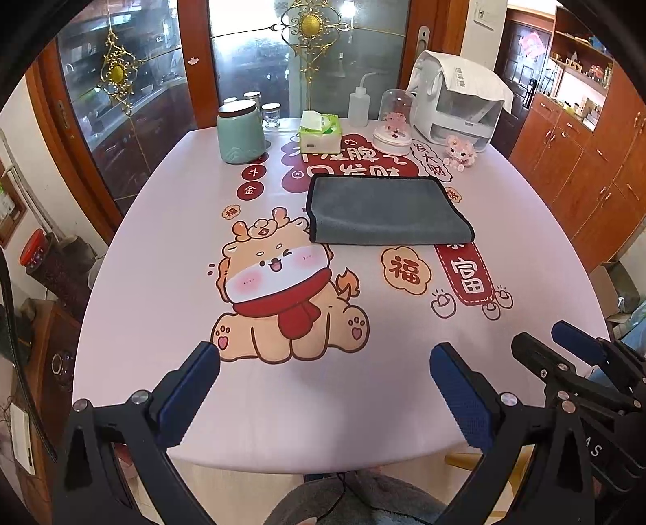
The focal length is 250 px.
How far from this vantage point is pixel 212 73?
1.837 ft

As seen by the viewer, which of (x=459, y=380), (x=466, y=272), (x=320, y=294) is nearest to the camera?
(x=459, y=380)

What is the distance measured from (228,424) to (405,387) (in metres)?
0.219

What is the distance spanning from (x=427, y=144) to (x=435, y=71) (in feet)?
0.776

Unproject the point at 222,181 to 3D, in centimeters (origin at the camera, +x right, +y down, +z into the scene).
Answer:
(-21.8, -17.8, 49.8)

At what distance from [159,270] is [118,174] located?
1.162 metres

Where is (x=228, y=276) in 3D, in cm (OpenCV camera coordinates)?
(-14.0, 2.1, 35.5)

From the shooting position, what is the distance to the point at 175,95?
152.6 cm

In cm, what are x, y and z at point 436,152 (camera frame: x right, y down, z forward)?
(32.8, -32.2, 62.7)

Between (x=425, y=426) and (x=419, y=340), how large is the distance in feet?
0.381

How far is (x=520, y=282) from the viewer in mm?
367

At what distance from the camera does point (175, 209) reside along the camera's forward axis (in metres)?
0.447

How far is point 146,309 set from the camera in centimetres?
31.4

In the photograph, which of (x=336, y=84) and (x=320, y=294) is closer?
(x=320, y=294)

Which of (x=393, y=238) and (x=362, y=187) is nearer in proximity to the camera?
(x=393, y=238)

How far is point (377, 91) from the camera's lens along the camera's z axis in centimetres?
69.8

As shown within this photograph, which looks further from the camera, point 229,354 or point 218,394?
point 229,354

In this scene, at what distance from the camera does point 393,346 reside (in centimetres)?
30.0

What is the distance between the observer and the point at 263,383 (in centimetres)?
26.8

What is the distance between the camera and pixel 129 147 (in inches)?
43.62

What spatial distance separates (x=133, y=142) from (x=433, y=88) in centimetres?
170.6

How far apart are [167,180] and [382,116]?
0.561m

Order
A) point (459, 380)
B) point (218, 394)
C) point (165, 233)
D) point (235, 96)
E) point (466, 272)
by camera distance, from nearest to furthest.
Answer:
point (459, 380) → point (218, 394) → point (466, 272) → point (165, 233) → point (235, 96)
